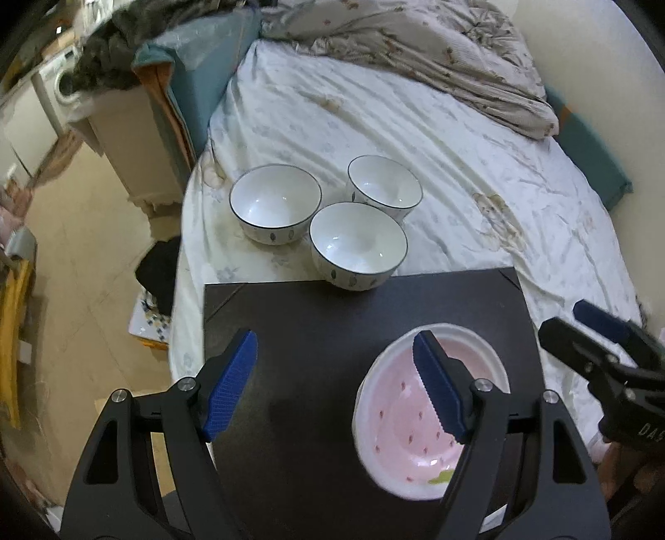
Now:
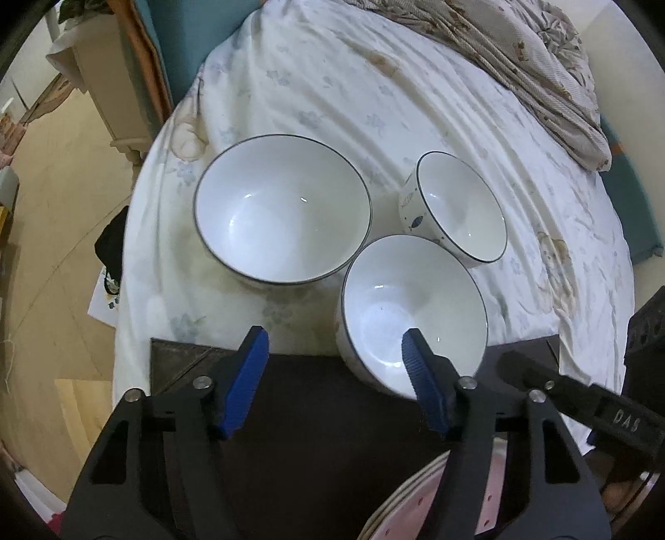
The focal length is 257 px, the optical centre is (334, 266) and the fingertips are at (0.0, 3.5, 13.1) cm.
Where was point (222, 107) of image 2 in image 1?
[230, 156]
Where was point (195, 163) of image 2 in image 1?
[220, 189]
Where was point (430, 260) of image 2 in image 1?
[362, 215]
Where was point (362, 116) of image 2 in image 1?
[319, 146]
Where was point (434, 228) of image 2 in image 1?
[362, 196]
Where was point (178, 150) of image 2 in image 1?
[209, 183]
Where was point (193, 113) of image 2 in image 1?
[212, 161]
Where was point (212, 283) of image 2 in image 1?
[241, 249]
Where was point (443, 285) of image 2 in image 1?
[376, 231]
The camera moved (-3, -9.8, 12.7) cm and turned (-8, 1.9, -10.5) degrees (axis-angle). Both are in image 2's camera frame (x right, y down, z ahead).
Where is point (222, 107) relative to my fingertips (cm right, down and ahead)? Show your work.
Match in image 1: (230, 156)
Lens distortion: too large to triangulate
Depth by eye ≈ 19.8 cm
Right of the camera ≈ -10.9 cm
Down from the camera ≈ -15.6 cm
Offset = (right, down, depth) − fingertips = (-10.9, -15.6, 19.8) − (0.0, 3.5, 13.1) = (-10.9, -19.1, 6.7) cm
If I closed now, would that point be between the fingertips? no
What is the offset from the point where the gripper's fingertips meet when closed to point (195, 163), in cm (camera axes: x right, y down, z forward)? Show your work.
Match in image 1: (220, 189)
Lens distortion: significant, but it mostly cancels in the depth
With the camera's turn undone = (220, 189) rotated by (8, -1.9, 10.5) degrees = (223, 124)
Parallax in y = 124 − 163 = -39 px
Pixels from centre = 124 − 266 = -142 px
Depth = (focal length × move down − pixels from centre × move ahead) / parallax = (257 × (-9.8) − (-142) × 12.7) / (-39) = (-2518.6 − (-1803.4)) / (-39) = -715.2 / (-39) = 18.3 cm
Right of the camera ≈ -11.9 cm
Down from the camera ≈ -8.9 cm
Offset = (right, down, depth) − fingertips = (-11.9, -8.9, 18.3) − (0.0, 3.5, 13.1) = (-11.9, -12.4, 5.2) cm
If I closed now, would that point be between the fingertips? no
